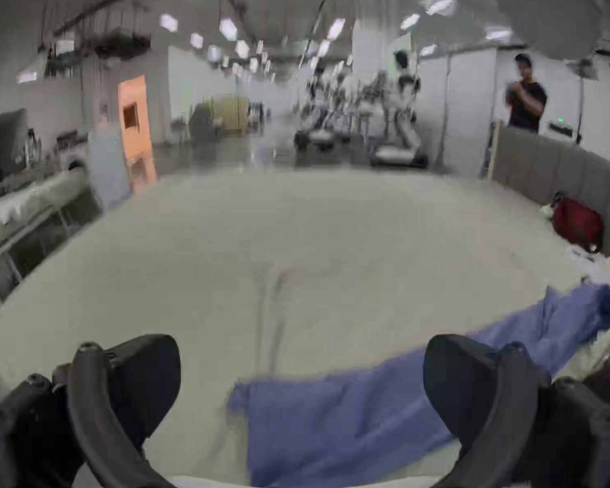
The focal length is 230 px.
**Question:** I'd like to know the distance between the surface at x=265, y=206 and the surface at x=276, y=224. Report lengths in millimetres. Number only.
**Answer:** 137

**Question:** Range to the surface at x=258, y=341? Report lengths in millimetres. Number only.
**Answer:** 314

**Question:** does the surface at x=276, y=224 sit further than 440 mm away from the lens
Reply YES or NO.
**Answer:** YES

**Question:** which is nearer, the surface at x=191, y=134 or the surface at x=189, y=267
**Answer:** surface at x=189, y=267

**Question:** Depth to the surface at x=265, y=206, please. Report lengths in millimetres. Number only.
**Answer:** 724

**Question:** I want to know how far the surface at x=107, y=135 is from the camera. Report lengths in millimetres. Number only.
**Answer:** 1691

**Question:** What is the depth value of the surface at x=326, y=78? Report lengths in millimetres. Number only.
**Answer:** 3191

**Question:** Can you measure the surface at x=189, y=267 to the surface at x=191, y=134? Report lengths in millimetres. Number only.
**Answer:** 6932

